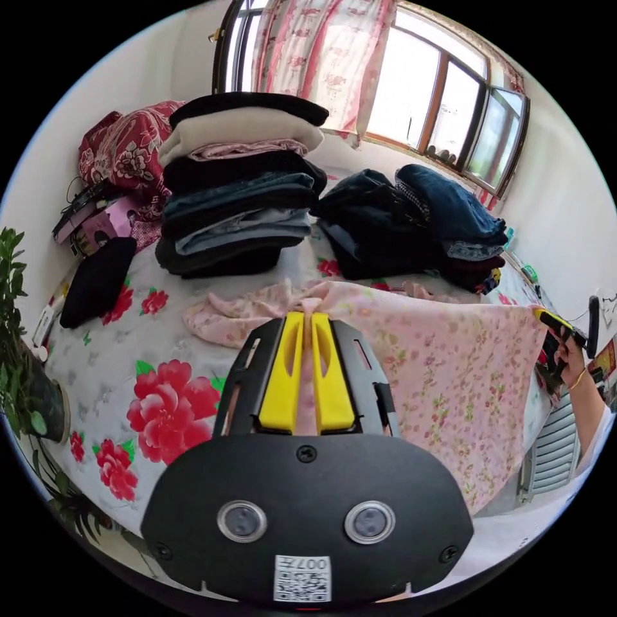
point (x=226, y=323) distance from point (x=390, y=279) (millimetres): 483
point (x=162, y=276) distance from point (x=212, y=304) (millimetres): 240
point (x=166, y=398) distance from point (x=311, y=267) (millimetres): 487
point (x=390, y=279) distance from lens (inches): 21
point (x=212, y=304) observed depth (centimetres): 39
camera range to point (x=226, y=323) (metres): 0.37
